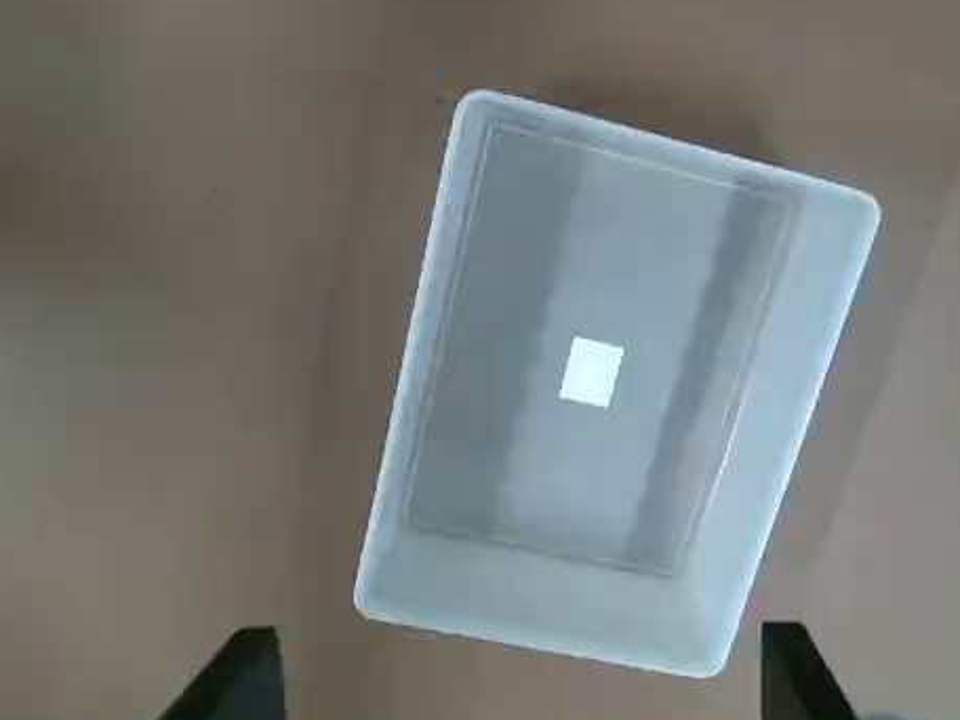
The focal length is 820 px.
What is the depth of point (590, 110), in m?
0.53
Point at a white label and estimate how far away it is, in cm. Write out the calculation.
Location: (592, 365)
Endpoints: (583, 404), (599, 342)
Apparent span = √((599 − 583)² + (404 − 342)²) = 64 px
Actual span ≈ 4.5 cm
Distance from the camera = focal length × actual span / apparent span = 820 × 4.5 / 64 = 57.7 cm
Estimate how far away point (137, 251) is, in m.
0.53
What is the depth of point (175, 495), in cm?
57.9
